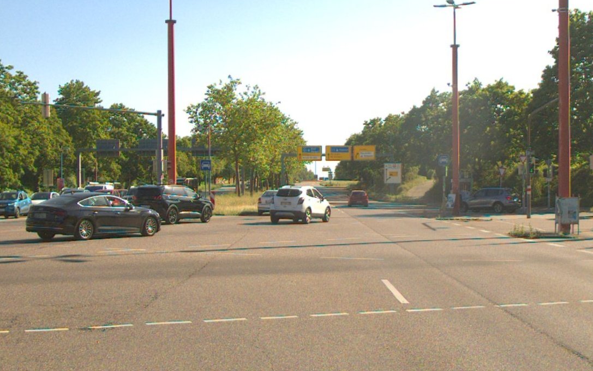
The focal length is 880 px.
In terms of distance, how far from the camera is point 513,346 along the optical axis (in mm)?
9052

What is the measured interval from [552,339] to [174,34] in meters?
40.9

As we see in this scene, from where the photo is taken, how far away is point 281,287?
14101 millimetres

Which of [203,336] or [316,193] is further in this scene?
[316,193]

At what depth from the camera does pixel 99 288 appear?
541 inches

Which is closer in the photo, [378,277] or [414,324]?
[414,324]

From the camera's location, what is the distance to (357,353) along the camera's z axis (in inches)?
336

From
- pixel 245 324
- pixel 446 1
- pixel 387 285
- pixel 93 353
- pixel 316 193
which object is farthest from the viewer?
pixel 446 1

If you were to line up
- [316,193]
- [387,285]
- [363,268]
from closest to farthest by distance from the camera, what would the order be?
[387,285], [363,268], [316,193]

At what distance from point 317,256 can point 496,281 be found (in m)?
5.93

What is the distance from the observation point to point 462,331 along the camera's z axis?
32.6 feet

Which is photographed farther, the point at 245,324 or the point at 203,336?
the point at 245,324

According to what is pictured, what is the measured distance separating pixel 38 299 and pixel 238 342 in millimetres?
4295

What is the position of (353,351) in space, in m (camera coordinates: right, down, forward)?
(0.57, 1.57, 8.80)

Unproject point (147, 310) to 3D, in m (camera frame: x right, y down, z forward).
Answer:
(-1.97, 1.56, 11.61)

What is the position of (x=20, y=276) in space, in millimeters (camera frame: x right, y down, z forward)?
(-4907, 1531, 15711)

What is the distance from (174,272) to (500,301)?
6458 millimetres

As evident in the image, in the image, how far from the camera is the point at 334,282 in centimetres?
1475

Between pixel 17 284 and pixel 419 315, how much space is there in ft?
22.5

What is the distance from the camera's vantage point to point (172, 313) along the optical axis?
1127 centimetres

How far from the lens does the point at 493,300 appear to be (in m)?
12.7

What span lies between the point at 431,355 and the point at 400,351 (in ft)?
1.19

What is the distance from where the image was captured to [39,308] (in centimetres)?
1169
